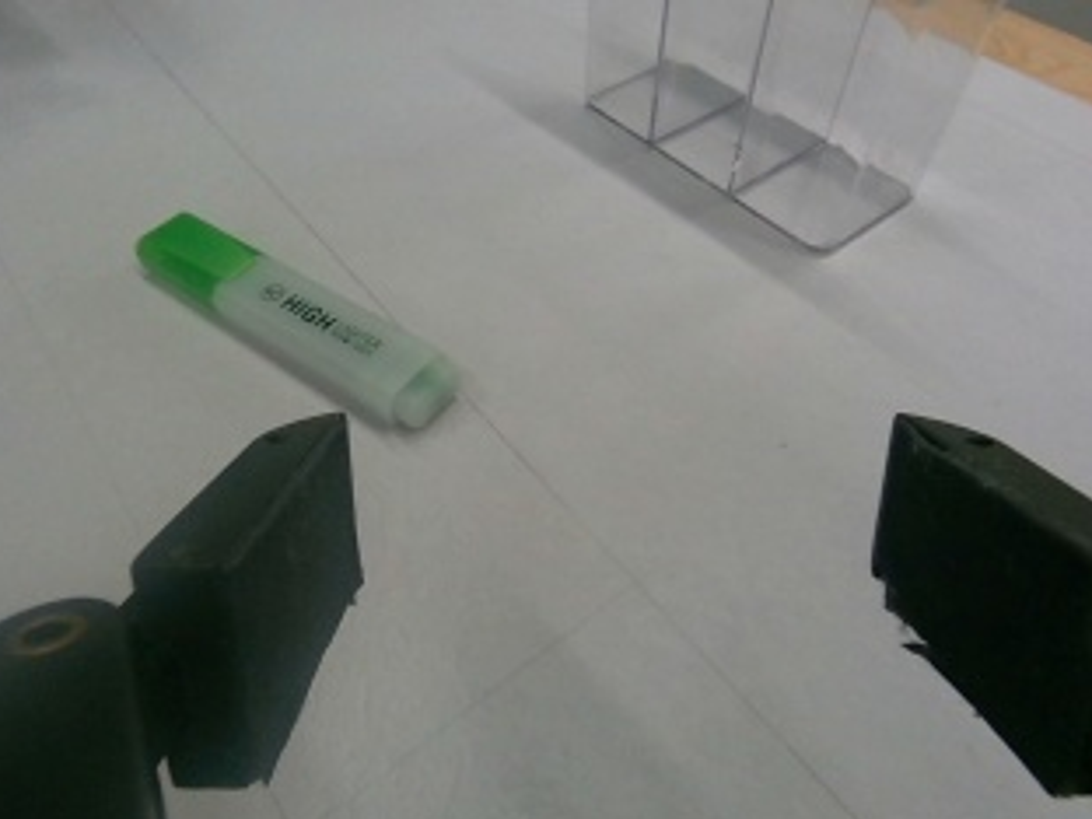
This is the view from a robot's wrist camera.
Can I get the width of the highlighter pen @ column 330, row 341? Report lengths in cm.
2.3
